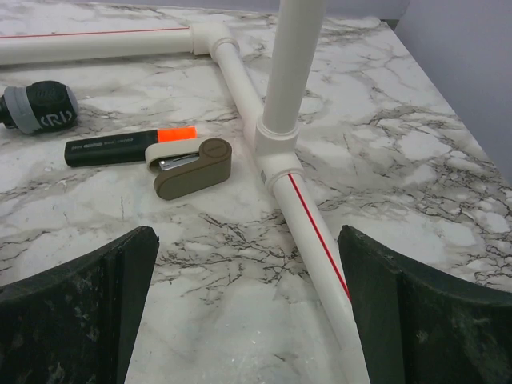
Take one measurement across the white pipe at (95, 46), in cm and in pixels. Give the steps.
True size ≈ 2.4 cm
Edges: (94, 32), (96, 57)
Apparent size = √((96 − 94)² + (57 − 32)²) = 25 px
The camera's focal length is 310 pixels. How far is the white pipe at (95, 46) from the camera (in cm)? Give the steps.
Depth = focal length × true size ÷ apparent size = 310 × 2.4 ÷ 25 = 29.8 cm
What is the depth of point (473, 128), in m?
0.38
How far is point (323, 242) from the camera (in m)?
0.20
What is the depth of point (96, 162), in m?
0.25
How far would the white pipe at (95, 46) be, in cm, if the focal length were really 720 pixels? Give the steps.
Depth = focal length × true size ÷ apparent size = 720 × 2.4 ÷ 25 = 69.1 cm
